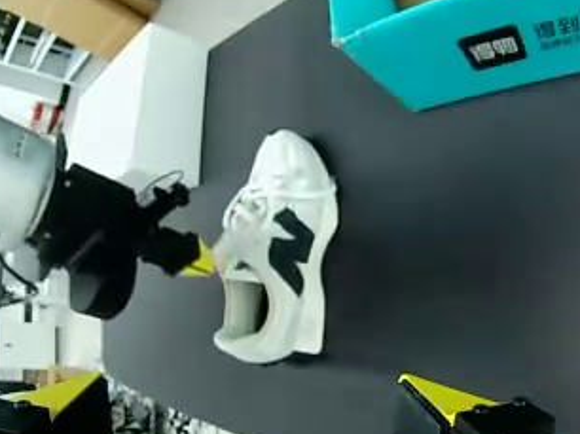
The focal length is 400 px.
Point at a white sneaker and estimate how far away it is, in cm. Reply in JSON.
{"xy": [279, 224], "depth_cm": 45.3}
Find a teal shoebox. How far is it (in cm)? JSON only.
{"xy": [527, 10], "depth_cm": 22.0}
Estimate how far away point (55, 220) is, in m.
0.277
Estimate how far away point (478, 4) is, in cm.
23.1
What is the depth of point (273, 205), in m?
0.461
